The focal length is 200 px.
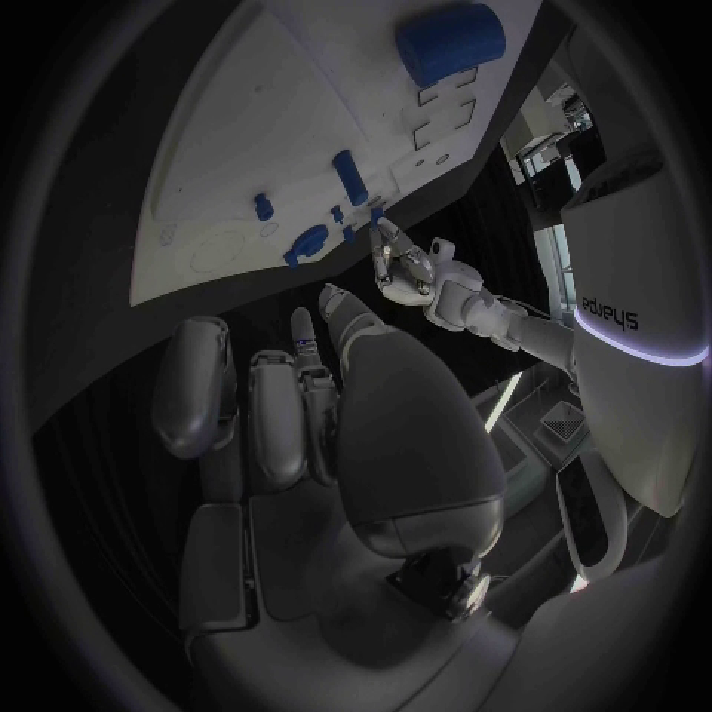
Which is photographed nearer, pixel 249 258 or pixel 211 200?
pixel 211 200

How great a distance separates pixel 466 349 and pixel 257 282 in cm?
128.1

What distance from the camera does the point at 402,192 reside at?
1.005ft

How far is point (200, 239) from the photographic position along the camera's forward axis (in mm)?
137

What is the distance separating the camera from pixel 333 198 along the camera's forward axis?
0.222m

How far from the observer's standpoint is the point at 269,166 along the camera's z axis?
10.4 centimetres

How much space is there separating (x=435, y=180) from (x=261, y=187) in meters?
0.370

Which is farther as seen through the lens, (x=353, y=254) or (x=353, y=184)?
(x=353, y=254)

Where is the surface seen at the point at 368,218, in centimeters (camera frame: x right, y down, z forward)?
(3.4, -22.1, 36.9)

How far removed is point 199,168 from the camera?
0.069 meters

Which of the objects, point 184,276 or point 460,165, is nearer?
point 184,276

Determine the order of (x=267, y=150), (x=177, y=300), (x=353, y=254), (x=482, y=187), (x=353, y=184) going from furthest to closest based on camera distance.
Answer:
(x=482, y=187)
(x=353, y=254)
(x=177, y=300)
(x=353, y=184)
(x=267, y=150)

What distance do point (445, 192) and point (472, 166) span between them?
0.386 ft

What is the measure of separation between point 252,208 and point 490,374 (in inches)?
60.48

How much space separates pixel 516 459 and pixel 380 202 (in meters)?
2.321

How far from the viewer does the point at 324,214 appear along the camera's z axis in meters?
0.251

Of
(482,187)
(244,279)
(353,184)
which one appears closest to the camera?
(353,184)

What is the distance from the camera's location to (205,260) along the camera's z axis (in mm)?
167

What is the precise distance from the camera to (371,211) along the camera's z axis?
30.6cm

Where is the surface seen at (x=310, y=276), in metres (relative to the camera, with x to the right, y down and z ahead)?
(-0.120, -0.184, 0.561)

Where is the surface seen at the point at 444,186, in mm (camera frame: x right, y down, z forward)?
(228, -333, 393)

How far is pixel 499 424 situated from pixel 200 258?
8.645 ft

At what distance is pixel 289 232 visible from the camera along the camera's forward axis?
0.242m
